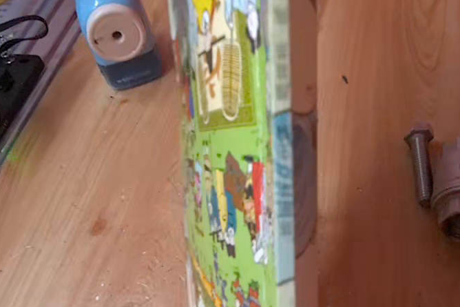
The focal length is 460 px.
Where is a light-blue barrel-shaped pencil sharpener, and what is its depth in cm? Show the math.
Pixel: (109, 9)
Endpoints: (85, 37), (146, 15)
Span in pixels = √((146 − 85)² + (37 − 15)²) = 65 px
True span ≈ 5.4 cm
Distance = focal length × true span / span in pixels = 460 × 5.4 / 65 = 38.2 cm
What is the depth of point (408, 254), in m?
0.332
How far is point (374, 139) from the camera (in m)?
0.390
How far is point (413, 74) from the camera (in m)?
0.428
